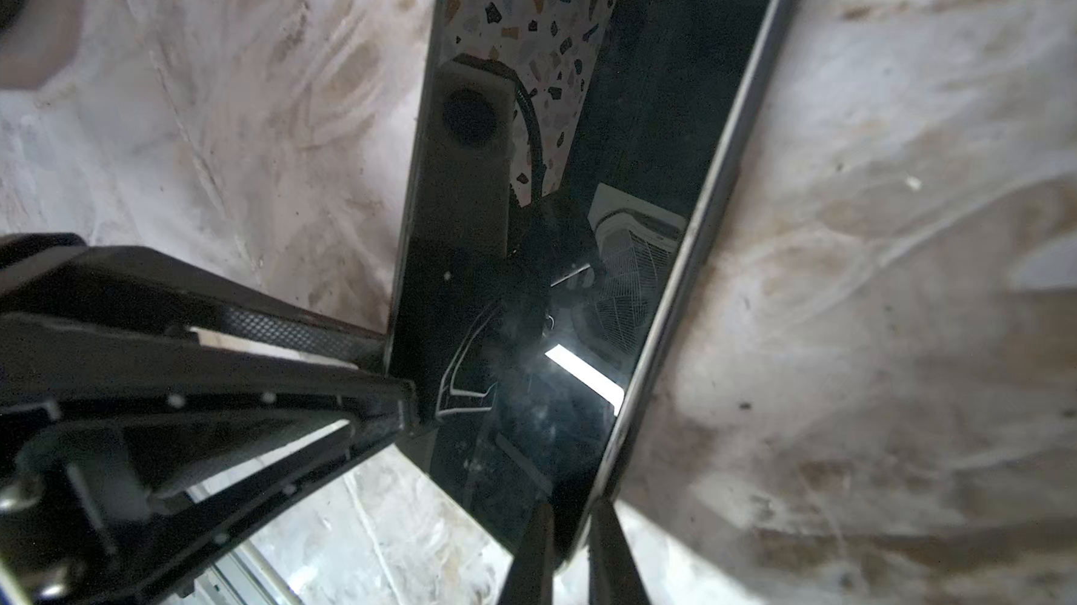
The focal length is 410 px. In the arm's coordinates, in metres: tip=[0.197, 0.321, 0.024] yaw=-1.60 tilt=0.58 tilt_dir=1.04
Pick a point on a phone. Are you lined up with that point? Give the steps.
Phone: at (606, 39)
Spot straight below the gripper: (573, 513)
Error right in the image ≈ 0.002 m
Error up in the image ≈ 0.098 m
Image right, in the arm's axes = (cos(yaw), sin(yaw)) = (cos(-1.60), sin(-1.60)) = (-0.029, -1.000)
Image up, in the arm's axes = (-sin(yaw), cos(yaw)) = (1.000, -0.029)
Move = error right · image right + error up · image up = 0.002 · (-0.029, -1.000) + 0.098 · (1.000, -0.029) = (0.098, -0.005) m
Target = tip + move = (0.197, 0.321) + (0.098, -0.005) = (0.295, 0.316) m
Length of the move = √(0.098² + (-0.005)²) = 0.098 m
Lined up (within 0.02 m)? 0.098 ≥ 0.02, so no
